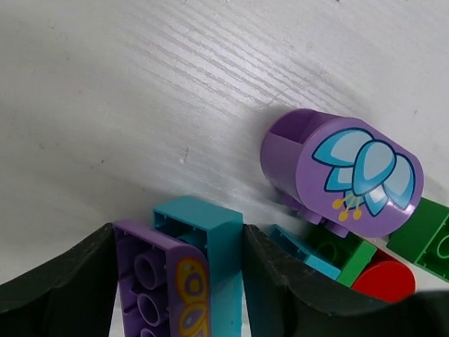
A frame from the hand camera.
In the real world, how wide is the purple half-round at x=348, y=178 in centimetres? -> 4.2
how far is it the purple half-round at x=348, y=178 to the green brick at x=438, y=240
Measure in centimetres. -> 7.6
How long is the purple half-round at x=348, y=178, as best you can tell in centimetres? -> 6.9
